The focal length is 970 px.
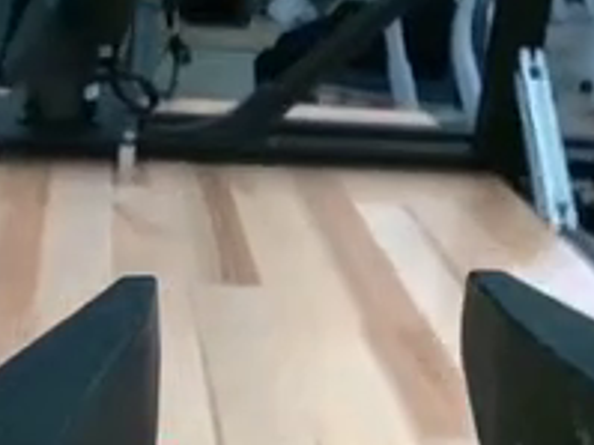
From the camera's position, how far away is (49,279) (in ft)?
1.85

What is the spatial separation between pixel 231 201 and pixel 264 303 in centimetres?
16.8

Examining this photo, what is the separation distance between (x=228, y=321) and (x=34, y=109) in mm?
332

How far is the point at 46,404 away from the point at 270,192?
677 millimetres

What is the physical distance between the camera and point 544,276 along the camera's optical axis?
65.9 cm

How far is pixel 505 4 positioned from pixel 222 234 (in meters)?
0.34

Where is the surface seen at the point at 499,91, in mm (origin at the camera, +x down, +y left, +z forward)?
(-115, -175, 848)

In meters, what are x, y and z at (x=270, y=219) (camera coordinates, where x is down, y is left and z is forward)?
(-0.003, 0.020, 0.694)

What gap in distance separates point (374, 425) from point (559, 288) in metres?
0.23

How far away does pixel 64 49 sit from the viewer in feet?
1.38

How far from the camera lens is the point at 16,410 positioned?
7.3 centimetres

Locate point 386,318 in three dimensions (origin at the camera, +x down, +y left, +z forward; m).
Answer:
(0.054, -0.050, 0.566)

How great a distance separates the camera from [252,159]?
2.671 feet

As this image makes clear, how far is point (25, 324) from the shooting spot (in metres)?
0.51

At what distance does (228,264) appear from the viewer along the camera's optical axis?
0.61 meters

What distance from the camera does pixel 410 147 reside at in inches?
33.60

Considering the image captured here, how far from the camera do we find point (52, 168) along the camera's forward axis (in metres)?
0.74
